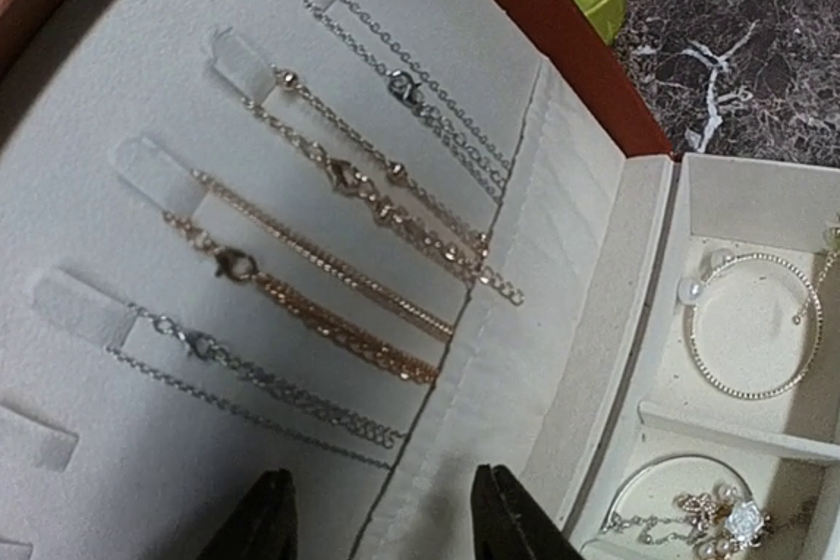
To centre the box @ [68, 463], which direction would be counterproductive to pan, left or right?
A) left B) right
B
Which way should the pearl @ [689, 288] be pushed to move it toward the middle of the photo, left or right?
A) right B) left
B
Is the statement 'the pearl @ [689, 288] is to the right of the gripper, as the camera sees it' true or false?
A) false B) true
B
